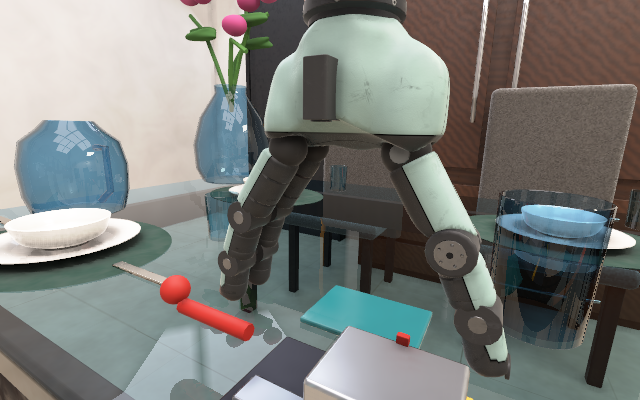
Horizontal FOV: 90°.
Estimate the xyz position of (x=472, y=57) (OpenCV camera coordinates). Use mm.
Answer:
(859, -802, 1801)

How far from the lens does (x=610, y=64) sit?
1.530 meters

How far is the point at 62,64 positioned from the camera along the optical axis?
2313 mm

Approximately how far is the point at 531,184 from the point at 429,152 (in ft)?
5.928

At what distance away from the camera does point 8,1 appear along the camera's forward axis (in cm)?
203.0

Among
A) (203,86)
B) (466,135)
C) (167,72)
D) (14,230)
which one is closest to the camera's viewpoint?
(14,230)

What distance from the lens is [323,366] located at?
23.0 centimetres

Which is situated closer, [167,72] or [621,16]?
[621,16]

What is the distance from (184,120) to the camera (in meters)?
3.251

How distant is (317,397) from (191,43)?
12.077 ft

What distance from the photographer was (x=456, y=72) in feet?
6.081

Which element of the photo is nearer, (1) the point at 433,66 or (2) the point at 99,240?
(1) the point at 433,66

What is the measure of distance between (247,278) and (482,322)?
0.167 meters

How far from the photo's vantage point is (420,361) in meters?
0.237

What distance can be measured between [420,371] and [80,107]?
9.958ft

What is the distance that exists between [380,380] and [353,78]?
19.5 cm

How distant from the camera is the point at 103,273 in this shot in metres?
0.511

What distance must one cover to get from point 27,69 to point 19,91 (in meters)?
0.160

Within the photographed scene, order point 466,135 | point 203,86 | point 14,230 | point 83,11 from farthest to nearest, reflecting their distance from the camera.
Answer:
1. point 203,86
2. point 83,11
3. point 466,135
4. point 14,230

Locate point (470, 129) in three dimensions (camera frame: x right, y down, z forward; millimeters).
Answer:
(880, -412, 1871)

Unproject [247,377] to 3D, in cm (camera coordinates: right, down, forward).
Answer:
(-6.6, 16.1, 29.0)

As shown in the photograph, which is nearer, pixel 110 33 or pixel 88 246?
pixel 88 246

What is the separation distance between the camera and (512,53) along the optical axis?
5.605 feet
